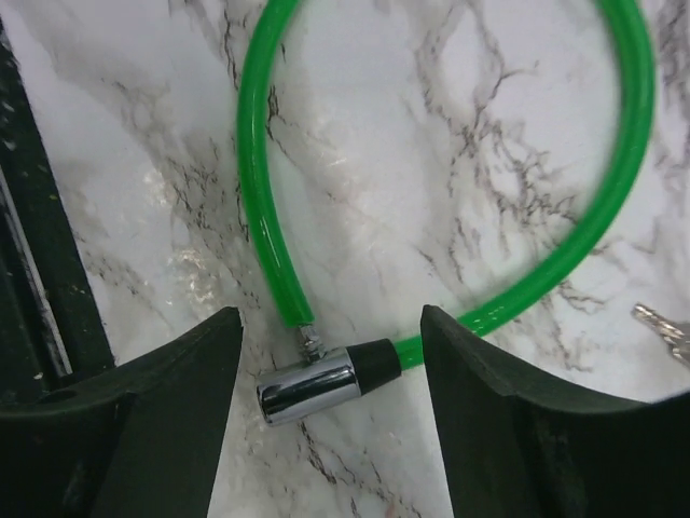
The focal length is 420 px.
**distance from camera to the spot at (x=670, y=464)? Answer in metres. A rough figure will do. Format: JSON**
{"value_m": 0.04}

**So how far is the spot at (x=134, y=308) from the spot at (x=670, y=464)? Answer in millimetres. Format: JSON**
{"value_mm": 189}

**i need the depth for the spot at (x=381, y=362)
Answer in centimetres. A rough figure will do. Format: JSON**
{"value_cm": 17}

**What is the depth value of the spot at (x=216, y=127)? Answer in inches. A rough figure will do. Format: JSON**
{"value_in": 7}

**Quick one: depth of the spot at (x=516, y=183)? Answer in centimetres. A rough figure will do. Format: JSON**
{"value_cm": 20}

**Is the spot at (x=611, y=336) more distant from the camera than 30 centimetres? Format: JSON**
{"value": false}

